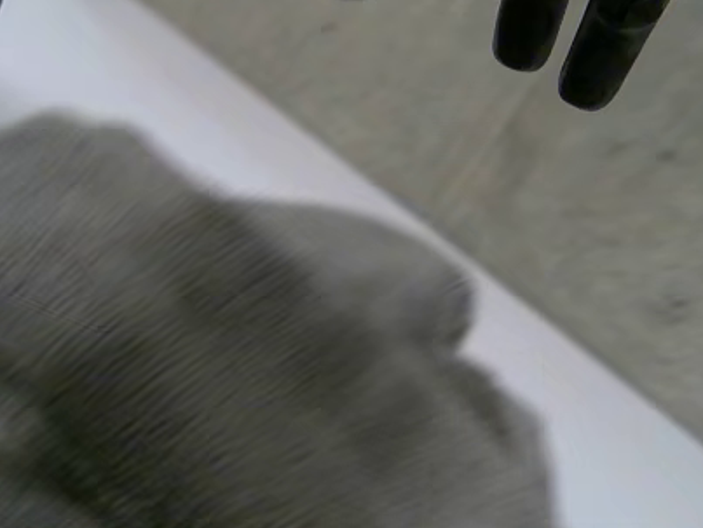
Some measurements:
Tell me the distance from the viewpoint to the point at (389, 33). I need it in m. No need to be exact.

0.67 metres

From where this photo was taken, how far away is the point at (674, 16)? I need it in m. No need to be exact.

0.54 metres

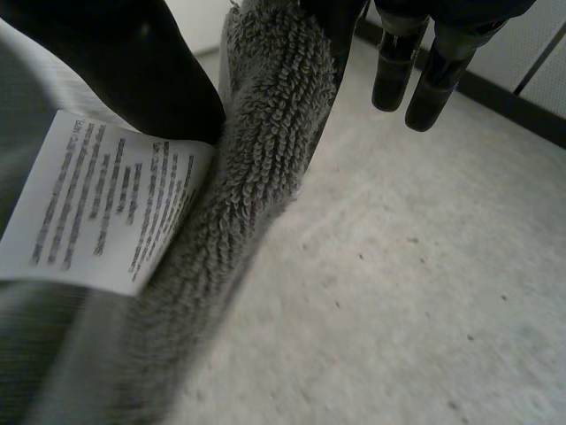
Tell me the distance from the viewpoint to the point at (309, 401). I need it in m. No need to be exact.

0.51 metres

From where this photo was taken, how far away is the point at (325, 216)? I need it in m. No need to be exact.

0.74 metres

